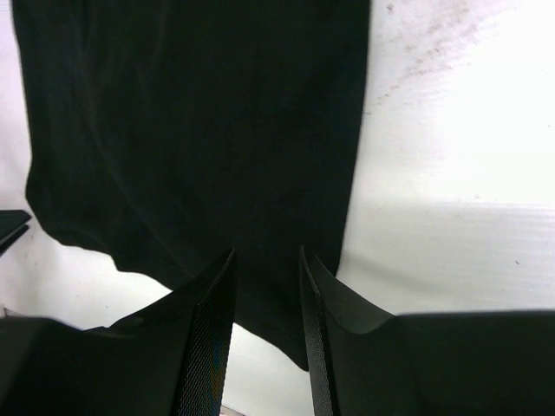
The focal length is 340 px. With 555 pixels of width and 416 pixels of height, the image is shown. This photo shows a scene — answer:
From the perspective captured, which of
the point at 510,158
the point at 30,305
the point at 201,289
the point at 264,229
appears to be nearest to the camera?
the point at 201,289

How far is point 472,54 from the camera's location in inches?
5.69

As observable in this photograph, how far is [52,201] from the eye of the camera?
352 mm

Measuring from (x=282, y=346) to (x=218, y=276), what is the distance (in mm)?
128

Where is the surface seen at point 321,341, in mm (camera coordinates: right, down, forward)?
(10, 32, 84)

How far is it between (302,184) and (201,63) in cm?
10.5

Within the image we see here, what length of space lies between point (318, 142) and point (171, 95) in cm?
12.0

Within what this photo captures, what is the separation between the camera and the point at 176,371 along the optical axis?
69 mm

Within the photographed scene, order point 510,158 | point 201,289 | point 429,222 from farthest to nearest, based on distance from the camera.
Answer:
1. point 429,222
2. point 510,158
3. point 201,289

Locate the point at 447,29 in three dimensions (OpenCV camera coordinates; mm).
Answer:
(74, -80, 148)

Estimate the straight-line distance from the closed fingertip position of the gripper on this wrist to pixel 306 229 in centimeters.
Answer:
5.4

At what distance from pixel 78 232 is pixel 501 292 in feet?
1.16

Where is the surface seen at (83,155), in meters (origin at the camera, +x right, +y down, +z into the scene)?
(-0.185, -0.053, 0.321)

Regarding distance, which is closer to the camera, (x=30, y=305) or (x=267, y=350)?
(x=267, y=350)

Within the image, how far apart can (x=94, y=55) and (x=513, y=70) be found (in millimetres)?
301

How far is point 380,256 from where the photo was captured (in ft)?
0.59

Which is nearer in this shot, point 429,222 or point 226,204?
point 429,222

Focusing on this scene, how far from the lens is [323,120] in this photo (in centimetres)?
18.4

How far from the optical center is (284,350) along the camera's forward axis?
219mm

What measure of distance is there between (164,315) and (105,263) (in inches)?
11.33

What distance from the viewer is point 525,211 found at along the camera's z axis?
14.2 cm

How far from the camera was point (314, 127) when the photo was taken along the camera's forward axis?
0.614ft

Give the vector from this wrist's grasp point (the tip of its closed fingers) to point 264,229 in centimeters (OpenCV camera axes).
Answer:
(-0.4, -0.8, 6.4)

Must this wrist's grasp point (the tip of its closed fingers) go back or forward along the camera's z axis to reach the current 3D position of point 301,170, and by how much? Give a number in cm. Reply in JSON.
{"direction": "forward", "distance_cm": 4.6}

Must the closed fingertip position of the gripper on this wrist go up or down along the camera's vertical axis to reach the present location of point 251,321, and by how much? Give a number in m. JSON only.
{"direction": "down", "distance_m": 0.056}

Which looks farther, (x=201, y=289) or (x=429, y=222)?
(x=429, y=222)

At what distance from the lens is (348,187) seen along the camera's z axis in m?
0.18
